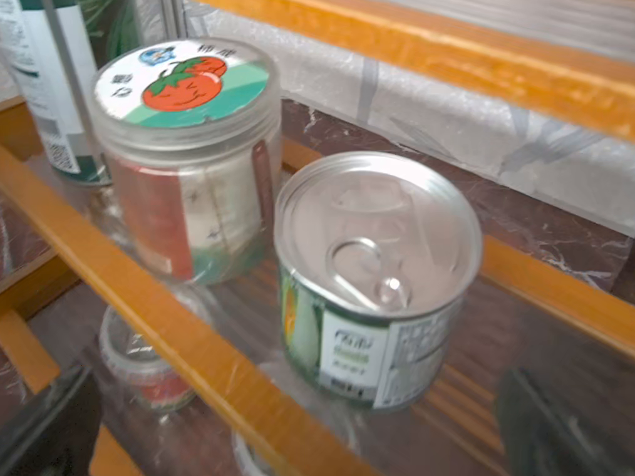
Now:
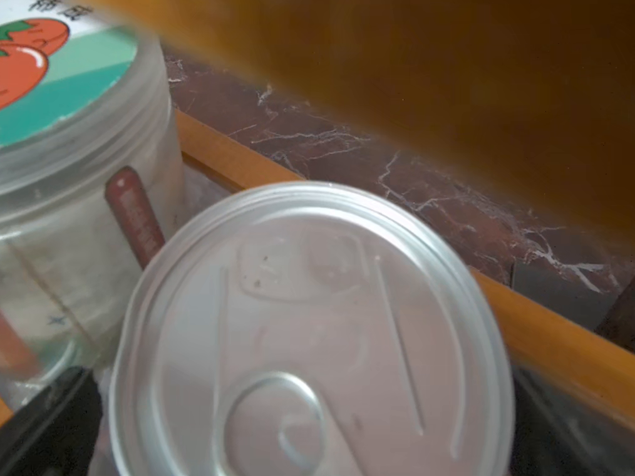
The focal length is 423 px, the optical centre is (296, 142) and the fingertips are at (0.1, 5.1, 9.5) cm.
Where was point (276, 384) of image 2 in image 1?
[356, 244]
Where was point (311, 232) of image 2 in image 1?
[369, 180]
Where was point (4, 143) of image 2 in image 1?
[214, 118]
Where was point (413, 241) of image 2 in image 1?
[430, 184]
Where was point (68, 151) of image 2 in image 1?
[243, 124]
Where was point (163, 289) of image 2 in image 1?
[291, 199]
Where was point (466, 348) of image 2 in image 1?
[459, 232]
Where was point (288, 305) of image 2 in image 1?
[359, 213]
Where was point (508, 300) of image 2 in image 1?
[504, 253]
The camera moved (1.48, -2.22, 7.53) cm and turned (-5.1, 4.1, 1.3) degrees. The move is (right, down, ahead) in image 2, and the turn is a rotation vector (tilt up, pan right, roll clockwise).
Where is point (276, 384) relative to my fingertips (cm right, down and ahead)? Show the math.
In image 1: (356, 244)
Lens distortion: small
With the camera's turn undone = (356, 244) rotated by (5.1, -4.1, -1.3) degrees = (326, 203)
Disparity in y = 203 - 384 = -181 px
Pixels from centre = 203 - 142 = 61 px
Depth = (focal length * move down - pixels from centre * move ahead) / disparity = (423 * (-2.22) - 61 * 7.53) / (-181) = (-939.06 - 459.33) / (-181) = -1398.39 / (-181) = 7.7 cm
Right of the camera: about -0.4 cm
Down from the camera: about 4.1 cm
Offset = (right, down, depth) - fingertips = (-0.4, 4.1, 7.7) - (0.1, 5.1, 9.5) = (-0.5, -1.0, -1.8) cm
Between the fingers? maybe
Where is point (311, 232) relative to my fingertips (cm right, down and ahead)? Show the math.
In image 1: (369, 180)
Lens distortion: small
With the camera's turn undone = (369, 180) rotated by (5.1, -4.1, -1.3) degrees = (338, 141)
Disparity in y = 141 - 232 = -91 px
Pixels from centre = 141 - 142 = -1 px
Depth = (focal length * move down - pixels from centre * move ahead) / disparity = (423 * (-2.22) - (-1) * 7.53) / (-91) = (-939.06 - (-7.53)) / (-91) = -931.53 / (-91) = 10.2 cm
Right of the camera: about 0.4 cm
Down from the camera: about 2.0 cm
Offset = (right, down, depth) - fingertips = (0.4, 2.0, 10.2) - (0.1, 5.1, 9.5) = (0.3, -3.1, 0.7) cm
Between the fingers? no
